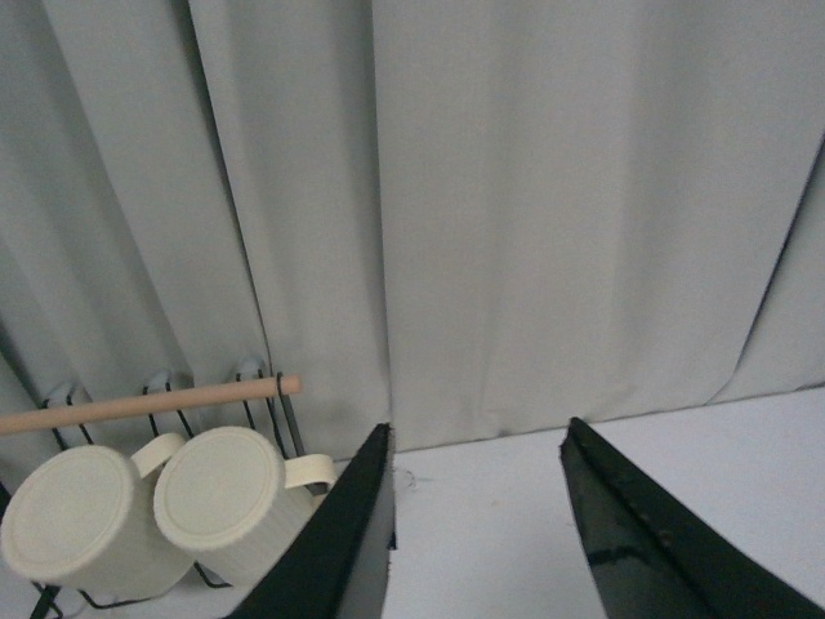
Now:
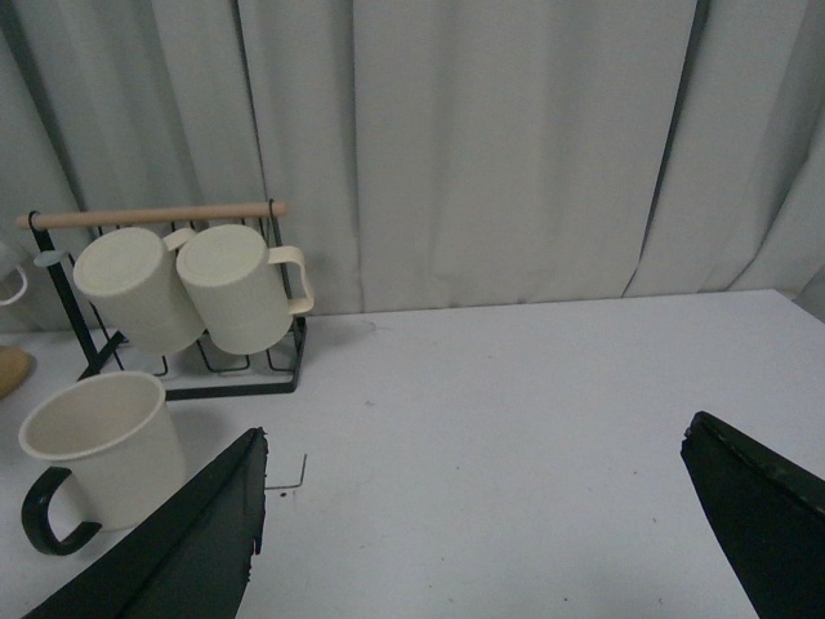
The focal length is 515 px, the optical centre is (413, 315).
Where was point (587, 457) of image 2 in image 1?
out of view
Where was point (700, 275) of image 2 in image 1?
[803, 374]
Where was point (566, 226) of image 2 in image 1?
[649, 341]
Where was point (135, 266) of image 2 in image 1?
[93, 518]
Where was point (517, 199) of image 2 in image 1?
[591, 319]
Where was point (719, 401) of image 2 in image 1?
out of view
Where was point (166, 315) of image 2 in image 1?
[145, 568]
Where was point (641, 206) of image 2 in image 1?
[743, 313]
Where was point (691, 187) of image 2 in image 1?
[808, 287]
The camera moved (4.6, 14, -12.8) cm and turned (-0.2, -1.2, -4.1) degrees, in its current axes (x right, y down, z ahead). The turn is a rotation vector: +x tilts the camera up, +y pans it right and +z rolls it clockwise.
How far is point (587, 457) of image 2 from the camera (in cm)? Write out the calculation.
In image 1: out of view, so can't triangulate
Depth by eye ~ 43.5 cm
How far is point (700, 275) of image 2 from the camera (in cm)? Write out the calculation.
In image 1: (803, 374)
Lens distortion: small
Without the rotation = (803, 374) rotated by (0.2, 1.2, 4.1) degrees = (815, 402)
Shift in y = 402 - 275 = 127 px
Pixels from centre = 402 - 315 = 87 px
Depth = (focal length * move down - pixels from centre * move ahead) / shift = (515 * 14 - 87 * (-12.8)) / 127 = (7210 - (-1113.6)) / 127 = 8323.6 / 127 = 65.5 cm
